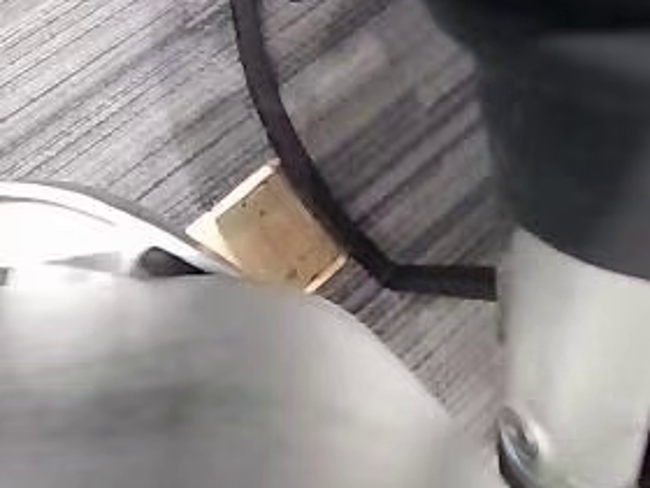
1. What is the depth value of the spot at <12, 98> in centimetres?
Depth: 54.2 cm.
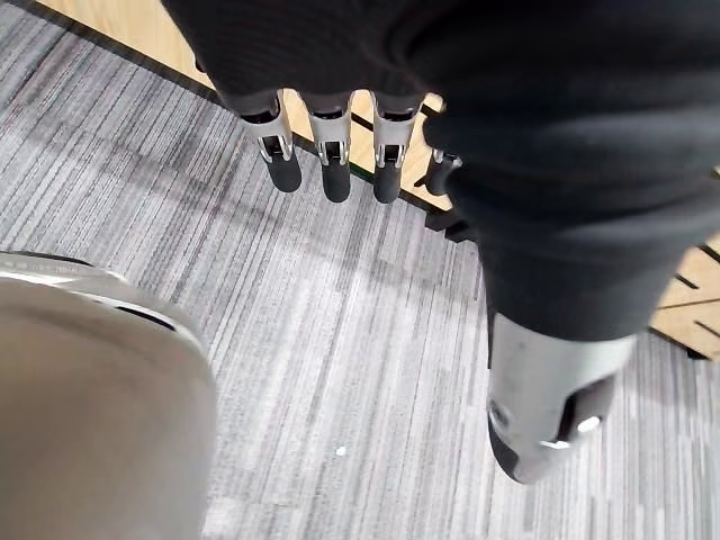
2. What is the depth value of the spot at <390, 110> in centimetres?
Depth: 14.0 cm.
